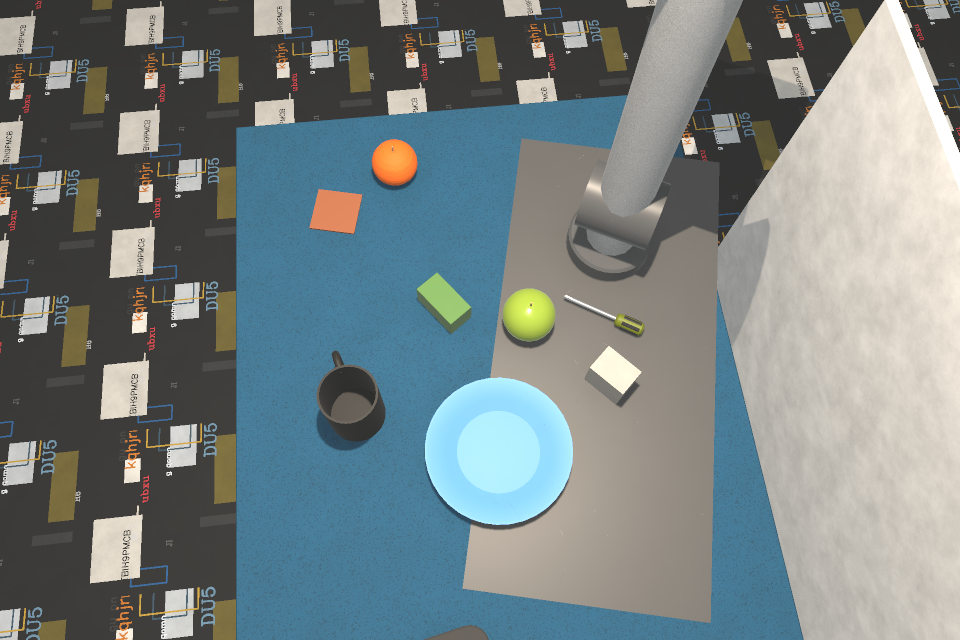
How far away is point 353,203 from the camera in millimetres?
1198

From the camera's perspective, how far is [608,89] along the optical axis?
237.4 centimetres

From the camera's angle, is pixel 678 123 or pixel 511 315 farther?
pixel 511 315

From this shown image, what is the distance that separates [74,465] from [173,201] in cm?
76.4

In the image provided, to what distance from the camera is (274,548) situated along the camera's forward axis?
3.319 feet

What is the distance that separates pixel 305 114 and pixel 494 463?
1.60 metres

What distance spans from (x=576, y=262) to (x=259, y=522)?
57.7cm

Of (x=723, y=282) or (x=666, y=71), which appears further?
(x=723, y=282)

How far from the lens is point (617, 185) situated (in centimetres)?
97.5

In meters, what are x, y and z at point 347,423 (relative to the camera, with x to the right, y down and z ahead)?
(-0.166, 0.130, 0.971)

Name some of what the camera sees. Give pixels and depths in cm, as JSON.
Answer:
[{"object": "mug", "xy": [351, 401], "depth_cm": 108.2}, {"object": "plate", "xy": [498, 451], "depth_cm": 106.0}]

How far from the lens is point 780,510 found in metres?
1.71

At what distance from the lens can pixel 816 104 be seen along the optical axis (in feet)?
4.55

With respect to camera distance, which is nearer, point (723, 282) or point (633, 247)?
point (633, 247)

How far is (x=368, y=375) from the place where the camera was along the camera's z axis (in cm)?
100.0

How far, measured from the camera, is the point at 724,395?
3.608 feet

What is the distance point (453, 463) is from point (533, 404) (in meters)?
0.14

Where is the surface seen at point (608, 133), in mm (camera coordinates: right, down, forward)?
(209, -303, 1259)
